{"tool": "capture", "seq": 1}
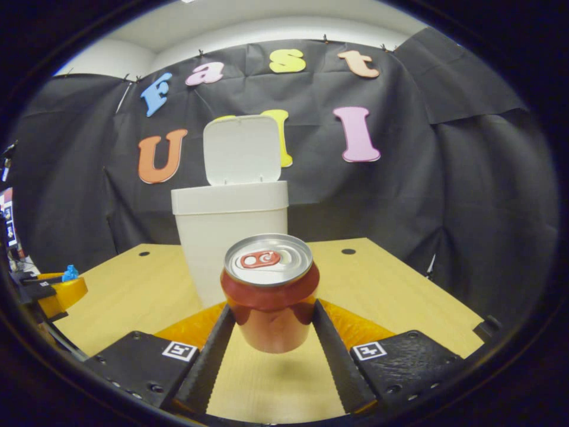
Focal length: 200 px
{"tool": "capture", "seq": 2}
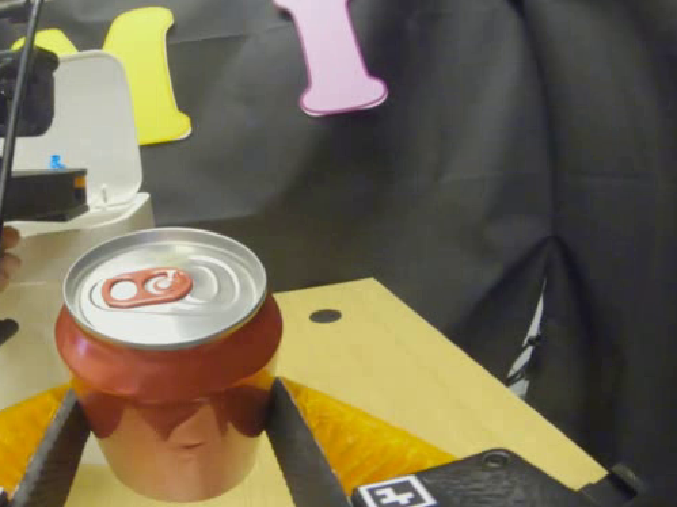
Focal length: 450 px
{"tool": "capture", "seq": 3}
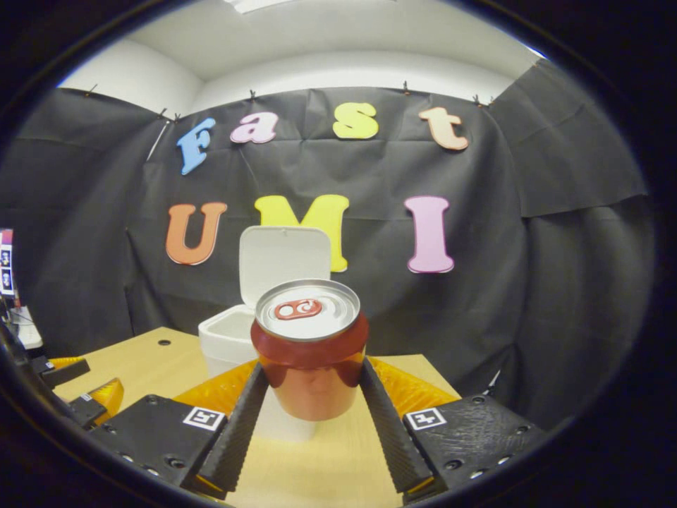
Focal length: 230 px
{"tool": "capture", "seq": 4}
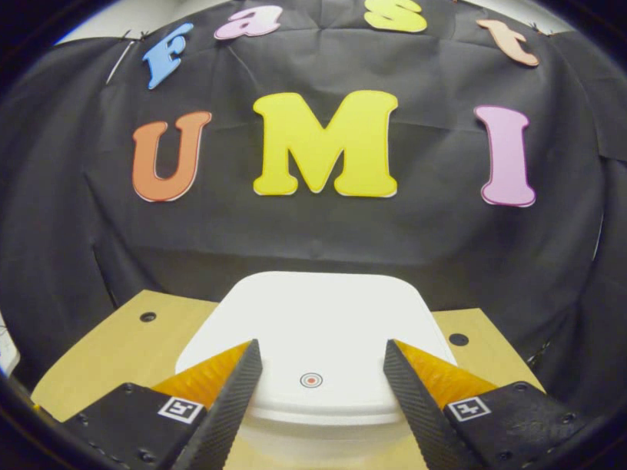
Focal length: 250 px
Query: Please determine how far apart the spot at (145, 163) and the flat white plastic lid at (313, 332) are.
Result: Approximately 760 millimeters.
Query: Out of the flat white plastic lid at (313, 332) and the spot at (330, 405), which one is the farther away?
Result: That would be the flat white plastic lid at (313, 332).
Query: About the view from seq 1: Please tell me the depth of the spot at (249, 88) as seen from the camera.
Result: Roughly 713 millimeters from the viewpoint.
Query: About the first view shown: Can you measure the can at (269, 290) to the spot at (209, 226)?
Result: Around 212 millimeters, point to point.
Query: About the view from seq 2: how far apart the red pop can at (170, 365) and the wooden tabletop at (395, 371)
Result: Looks like 483 millimeters.
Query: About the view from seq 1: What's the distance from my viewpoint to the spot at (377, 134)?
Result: Approximately 674 millimeters.
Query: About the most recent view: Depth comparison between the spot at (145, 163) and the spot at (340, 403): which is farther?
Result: That would be the spot at (145, 163).
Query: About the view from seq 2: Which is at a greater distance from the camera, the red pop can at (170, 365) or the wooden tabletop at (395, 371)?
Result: I'd go with the wooden tabletop.
